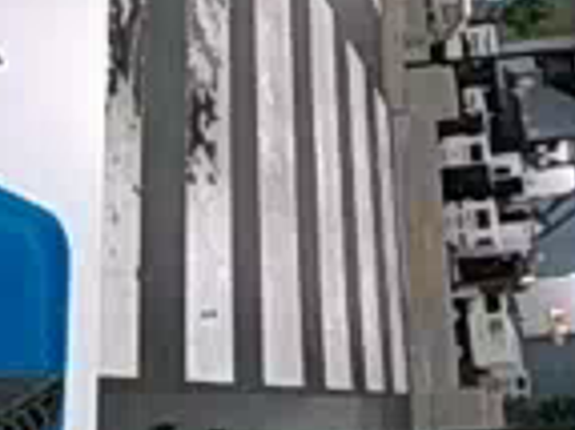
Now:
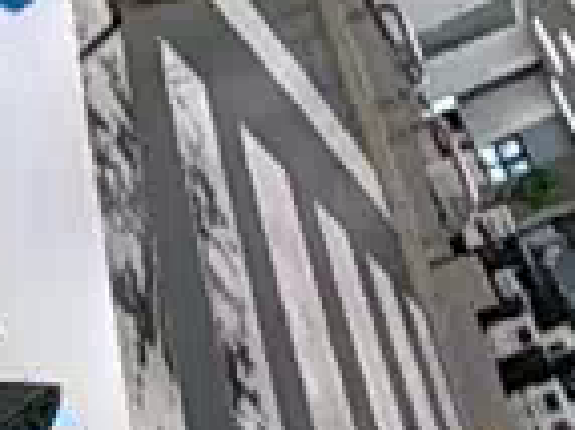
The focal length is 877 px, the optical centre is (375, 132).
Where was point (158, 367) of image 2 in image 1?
[126, 99]
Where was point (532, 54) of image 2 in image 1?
out of view
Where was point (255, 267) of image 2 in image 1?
[237, 26]
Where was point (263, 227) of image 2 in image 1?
out of view
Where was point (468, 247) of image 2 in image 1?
[446, 57]
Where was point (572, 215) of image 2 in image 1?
[555, 52]
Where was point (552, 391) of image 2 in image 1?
[486, 210]
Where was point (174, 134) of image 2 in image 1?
out of view
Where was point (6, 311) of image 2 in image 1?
[10, 40]
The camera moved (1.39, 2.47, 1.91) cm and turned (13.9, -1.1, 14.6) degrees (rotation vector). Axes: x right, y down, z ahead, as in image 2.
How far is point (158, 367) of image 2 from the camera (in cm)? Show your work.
In image 1: (126, 99)
Lens distortion: small
Without the rotation = (126, 99) rotated by (-13.9, 1.1, -14.6) degrees = (164, 376)
Disparity in y = 376 - 367 = 9 px, too small to triangulate
Depth: about 236.6 cm
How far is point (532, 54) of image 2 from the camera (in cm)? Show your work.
In image 1: out of view, so can't triangulate
Depth: about 735.7 cm
